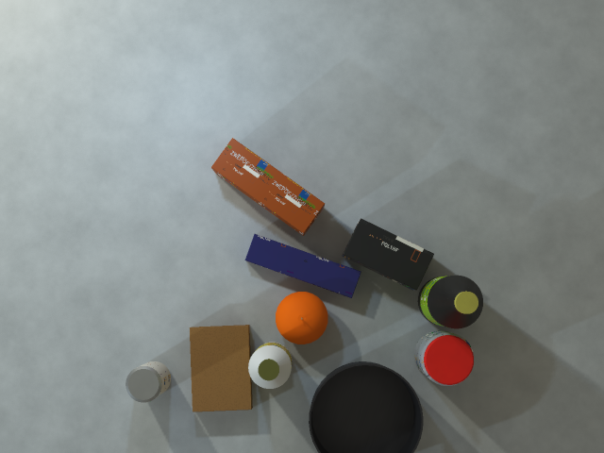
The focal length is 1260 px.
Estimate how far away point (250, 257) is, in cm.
194.0
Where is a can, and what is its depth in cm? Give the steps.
Position in the image: (148, 381)
Opposite edges: (140, 365), (156, 397)
Span in pixels = √((156 - 140)² + (397 - 365)²) = 36 px
Physical span ≈ 5.1 cm
Distance from the camera = focal length · physical span / span in pixels = 1260 · 5.1 / 36 = 178.5 cm
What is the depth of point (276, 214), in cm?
191.6
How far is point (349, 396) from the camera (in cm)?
196.1
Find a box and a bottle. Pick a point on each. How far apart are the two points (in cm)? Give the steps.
Box: at (221, 368), depth ≈ 193.1 cm
Bottle: at (450, 301), depth ≈ 172.7 cm
Gap across the image ≈ 34.7 cm
Depth gap = 193.1 - 172.7 = 20.4 cm
Distance = √(gap across the image² + depth gap²) = √(34.7² + 20.4²) = 40.3 cm
